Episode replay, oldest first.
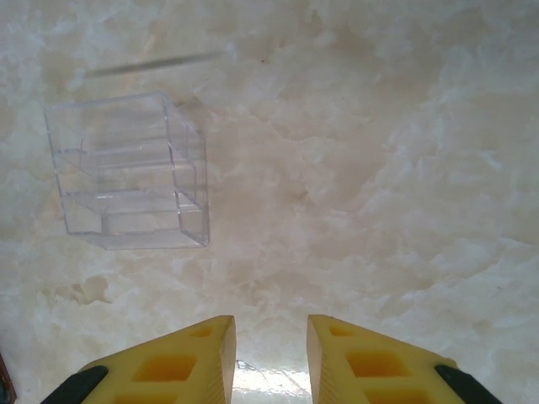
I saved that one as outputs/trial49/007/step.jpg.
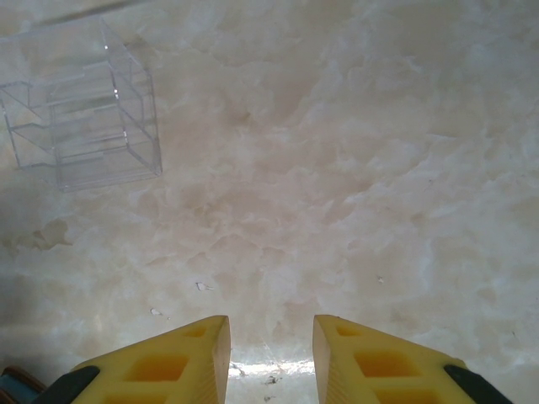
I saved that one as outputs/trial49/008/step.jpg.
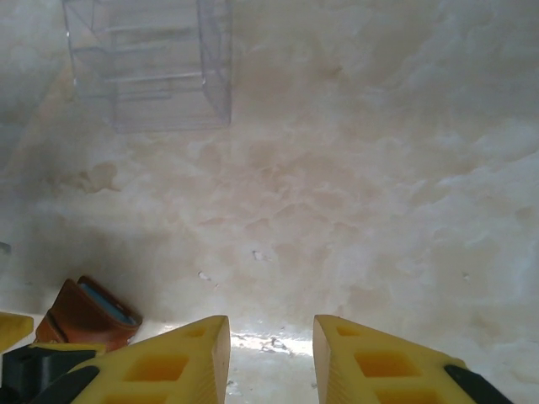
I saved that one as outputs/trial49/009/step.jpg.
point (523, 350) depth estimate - 23.1 centimetres
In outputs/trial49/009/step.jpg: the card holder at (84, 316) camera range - 27.6 centimetres
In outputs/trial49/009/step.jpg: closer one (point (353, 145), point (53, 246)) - point (353, 145)
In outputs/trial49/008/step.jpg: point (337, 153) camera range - 27.8 centimetres
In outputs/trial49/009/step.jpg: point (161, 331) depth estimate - 28.8 centimetres
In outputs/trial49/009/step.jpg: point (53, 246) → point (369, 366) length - 32.6 centimetres
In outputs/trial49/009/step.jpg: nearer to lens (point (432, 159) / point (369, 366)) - point (369, 366)
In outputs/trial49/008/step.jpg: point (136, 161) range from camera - 30.7 centimetres
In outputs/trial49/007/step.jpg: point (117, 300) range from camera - 31.0 centimetres
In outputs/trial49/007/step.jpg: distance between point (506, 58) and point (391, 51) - 8.3 centimetres
